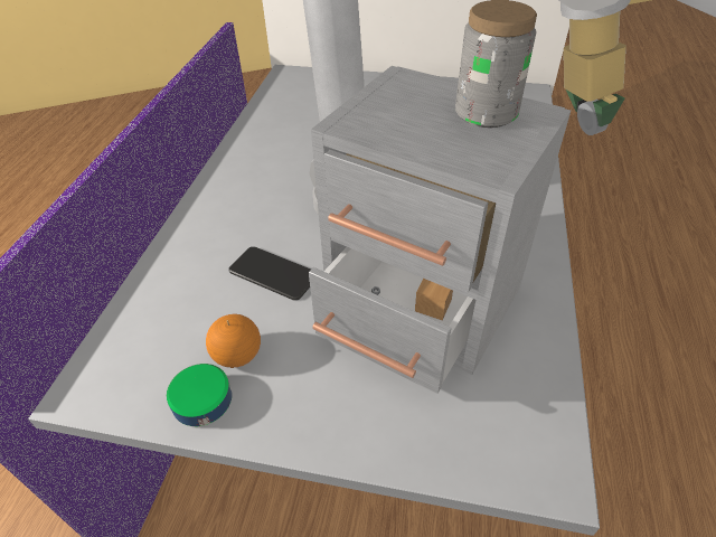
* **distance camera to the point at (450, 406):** 0.753 m
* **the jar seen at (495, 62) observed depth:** 0.586 m
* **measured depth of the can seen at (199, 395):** 0.733 m
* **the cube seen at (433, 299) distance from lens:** 0.813 m
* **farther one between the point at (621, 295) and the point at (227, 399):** the point at (621, 295)
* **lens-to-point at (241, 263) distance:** 0.952 m
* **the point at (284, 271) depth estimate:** 0.936 m
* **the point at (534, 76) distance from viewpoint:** 1.417 m
